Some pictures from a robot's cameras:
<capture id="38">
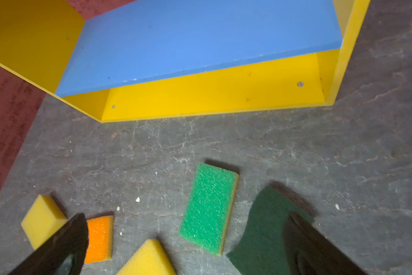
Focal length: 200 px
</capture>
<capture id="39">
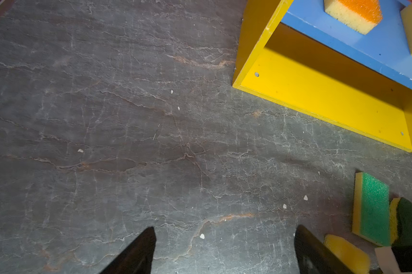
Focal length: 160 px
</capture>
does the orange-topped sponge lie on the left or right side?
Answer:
Right
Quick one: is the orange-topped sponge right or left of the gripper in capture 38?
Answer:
Left
